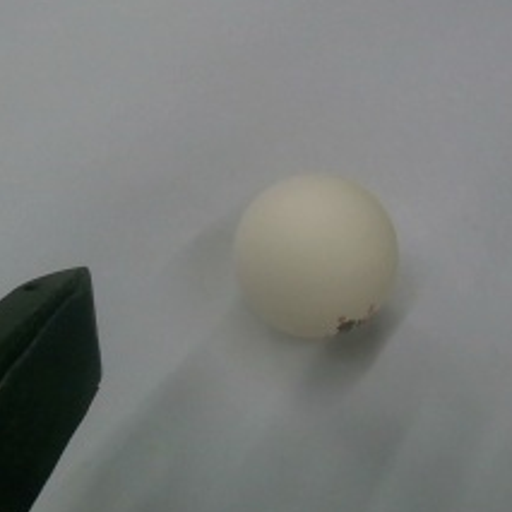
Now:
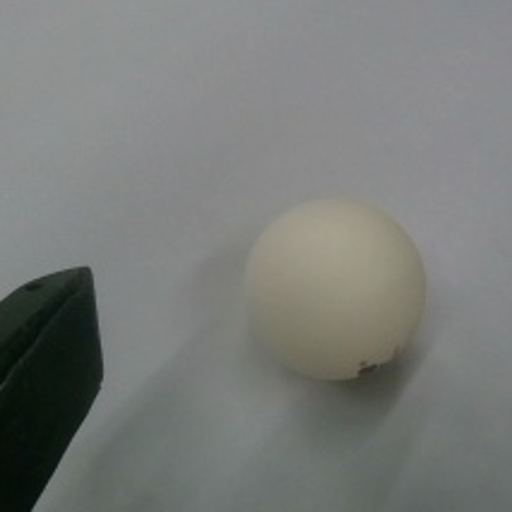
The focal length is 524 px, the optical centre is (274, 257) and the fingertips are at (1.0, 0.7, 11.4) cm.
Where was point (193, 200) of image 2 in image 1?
[185, 187]
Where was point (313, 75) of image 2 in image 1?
[300, 70]
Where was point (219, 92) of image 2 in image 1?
[211, 86]
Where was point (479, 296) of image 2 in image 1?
[454, 270]
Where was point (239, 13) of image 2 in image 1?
[229, 13]
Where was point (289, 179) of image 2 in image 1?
[276, 166]
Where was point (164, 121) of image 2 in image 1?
[158, 114]
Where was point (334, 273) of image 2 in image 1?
[315, 241]
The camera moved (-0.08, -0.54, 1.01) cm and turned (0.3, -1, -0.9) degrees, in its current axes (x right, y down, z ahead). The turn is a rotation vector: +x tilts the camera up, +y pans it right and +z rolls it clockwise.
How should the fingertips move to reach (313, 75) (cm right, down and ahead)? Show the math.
Same point in image 1: (300, 70)
Lens distortion: small
With the camera's turn undone = (300, 70) rotated by (-0.3, 1, 0.9) degrees = (312, 73)
Shift in y = 73 - 75 = -2 px, too small to triangulate
Estimated depth ≈ 20.3 cm
Right of the camera = (x - centre x) · depth / focal length = (313 - 274) · 20.3 / 524 = 1.5 cm
Down from the camera = (y - centre y) · depth / focal length = (75 - 257) · 20.3 / 524 = -7.1 cm
From the fingertips = (right, down, depth) - fingertips = (1.5, -7.1, 20.3) - (1.0, 0.7, 11.4) = (0.5, -7.8, 8.9) cm
If I closed now, would that point be between the fingertips? no
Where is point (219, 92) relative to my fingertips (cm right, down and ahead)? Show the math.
Same point in image 1: (211, 86)
Lens distortion: small
With the camera's turn undone = (211, 86) rotated by (-0.3, 1, 0.9) degrees = (223, 88)
Shift in x = 223 - 219 = 4 px, too small to triangulate
Estimated depth ≈ 19.0 cm
Right of the camera = (x - centre x) · depth / focal length = (219 - 274) · 19.0 / 524 = -2.0 cm
Down from the camera = (y - centre y) · depth / focal length = (92 - 257) · 19.0 / 524 = -6.0 cm
From the fingertips = (right, down, depth) - fingertips = (-2.0, -6.0, 19.0) - (1.0, 0.7, 11.4) = (-3.0, -6.7, 7.6) cm
If I closed now, would that point be between the fingertips? no
